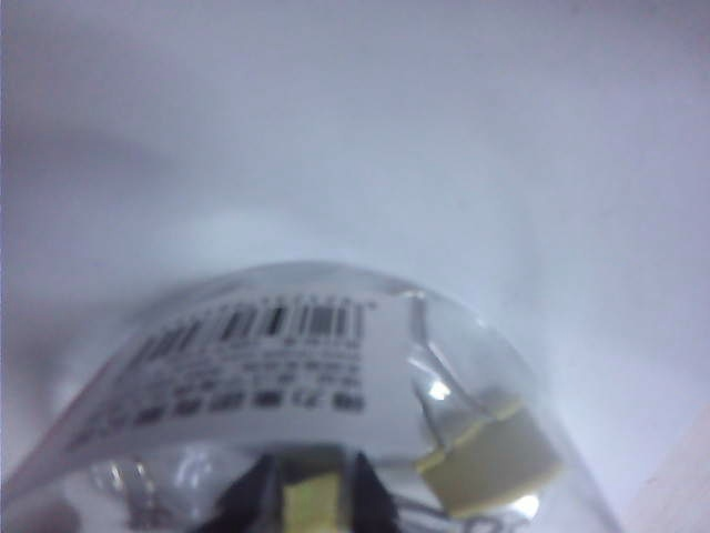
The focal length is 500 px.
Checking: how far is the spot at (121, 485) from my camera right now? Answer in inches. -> 4.1
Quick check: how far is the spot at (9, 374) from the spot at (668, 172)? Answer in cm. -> 12.7
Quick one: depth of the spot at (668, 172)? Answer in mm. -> 85
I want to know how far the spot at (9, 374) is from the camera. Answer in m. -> 0.099
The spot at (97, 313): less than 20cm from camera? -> Yes.
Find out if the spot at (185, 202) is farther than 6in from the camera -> No.
